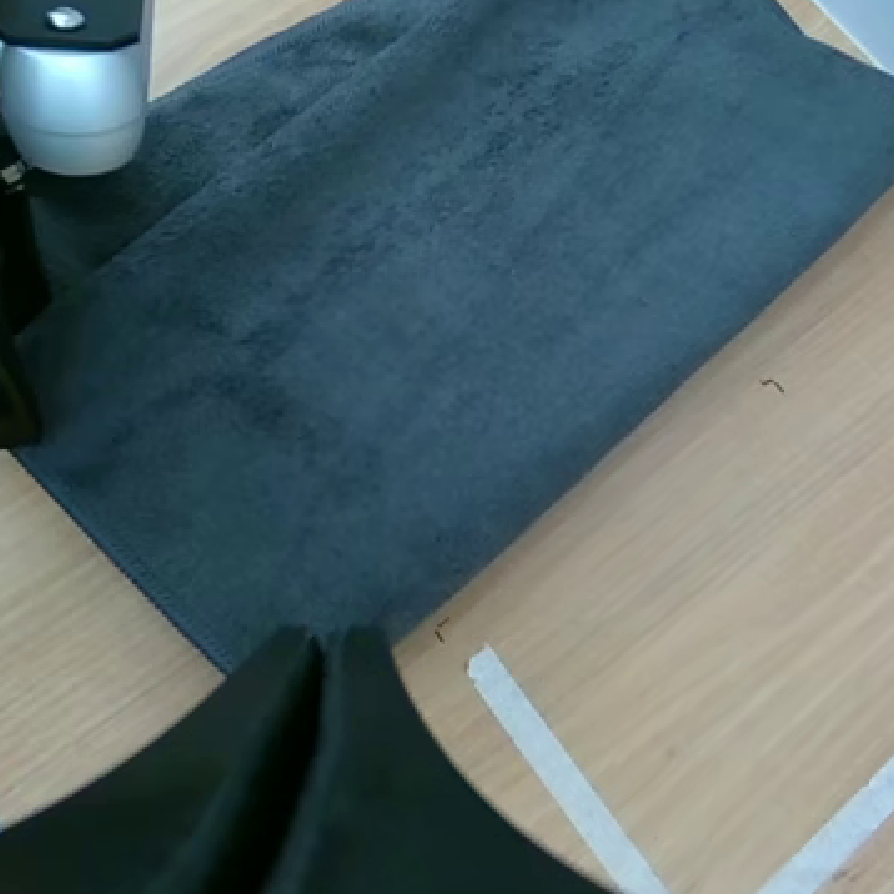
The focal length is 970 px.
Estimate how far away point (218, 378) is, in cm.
33.6
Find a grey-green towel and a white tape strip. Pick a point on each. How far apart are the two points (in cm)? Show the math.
Grey-green towel: pixel (413, 253), depth ≈ 36.5 cm
White tape strip: pixel (518, 715), depth ≈ 31.5 cm
Difference in the image plane ≈ 16.2 cm
Depth difference = 36.5 − 31.5 = 5.0 cm
Straight-line distance = √(difference in the image plane² + depth difference²) = √(16.2² + 5.0²) = 17.0 cm
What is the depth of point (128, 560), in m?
0.306
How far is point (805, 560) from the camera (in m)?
0.346
